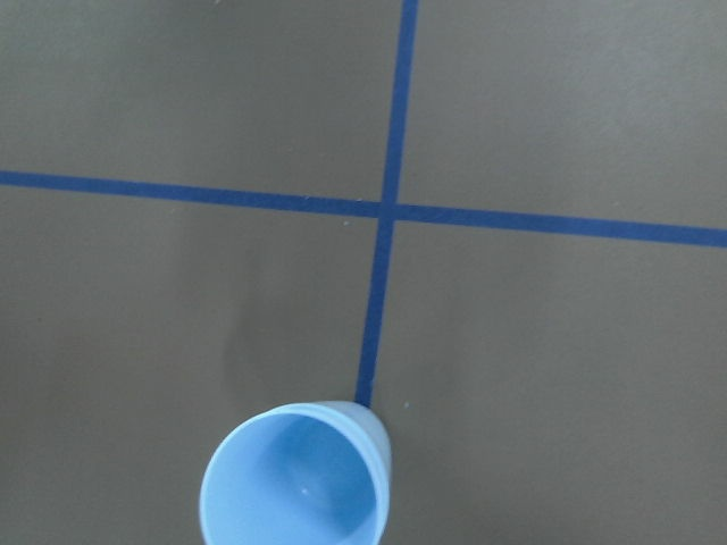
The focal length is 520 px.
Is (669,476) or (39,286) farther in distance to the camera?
(39,286)

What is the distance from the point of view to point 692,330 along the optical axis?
286 millimetres

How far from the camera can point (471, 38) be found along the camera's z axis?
1.058 feet

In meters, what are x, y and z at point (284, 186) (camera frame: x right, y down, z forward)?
(-0.050, -0.054, 0.334)

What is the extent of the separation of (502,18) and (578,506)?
0.944 feet

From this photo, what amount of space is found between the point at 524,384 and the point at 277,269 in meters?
0.162

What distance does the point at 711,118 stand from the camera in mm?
294

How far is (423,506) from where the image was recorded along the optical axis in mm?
301

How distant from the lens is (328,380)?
12.47 inches

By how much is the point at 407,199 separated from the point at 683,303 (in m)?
0.165

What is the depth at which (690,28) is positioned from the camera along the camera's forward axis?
0.987 feet

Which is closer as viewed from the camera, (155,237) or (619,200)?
(619,200)

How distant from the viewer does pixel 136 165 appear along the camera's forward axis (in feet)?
1.161

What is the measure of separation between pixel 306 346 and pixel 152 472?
12.7 centimetres

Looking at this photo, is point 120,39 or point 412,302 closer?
point 412,302

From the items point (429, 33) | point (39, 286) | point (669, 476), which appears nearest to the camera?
point (669, 476)

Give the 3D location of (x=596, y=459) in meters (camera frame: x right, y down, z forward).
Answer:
(0.128, 0.104, 0.287)

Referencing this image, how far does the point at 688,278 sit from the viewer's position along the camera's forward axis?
0.946ft

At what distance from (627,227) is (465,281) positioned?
95mm

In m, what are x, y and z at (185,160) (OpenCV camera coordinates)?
(-0.118, -0.073, 0.348)

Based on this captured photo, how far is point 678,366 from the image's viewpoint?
11.22 inches

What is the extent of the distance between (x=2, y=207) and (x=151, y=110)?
12.9 centimetres

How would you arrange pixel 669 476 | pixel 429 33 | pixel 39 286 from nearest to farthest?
pixel 669 476 → pixel 429 33 → pixel 39 286
